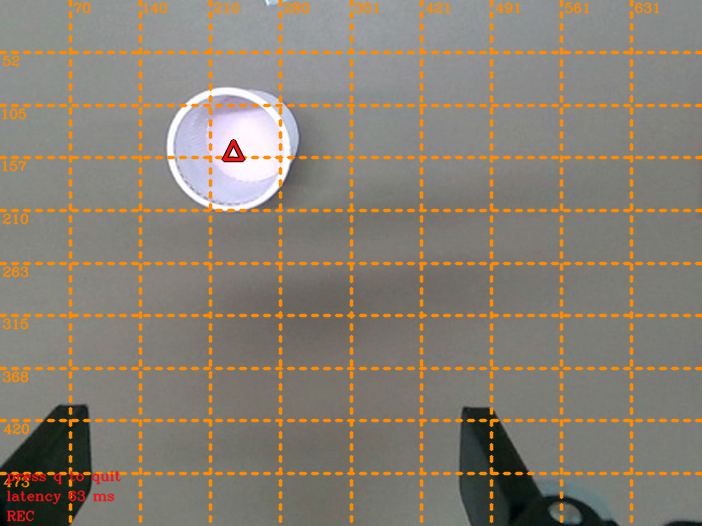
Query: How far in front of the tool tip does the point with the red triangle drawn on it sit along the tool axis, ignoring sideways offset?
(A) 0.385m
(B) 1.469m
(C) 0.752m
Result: A
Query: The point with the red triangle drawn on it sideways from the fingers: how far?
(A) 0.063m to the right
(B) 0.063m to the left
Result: B
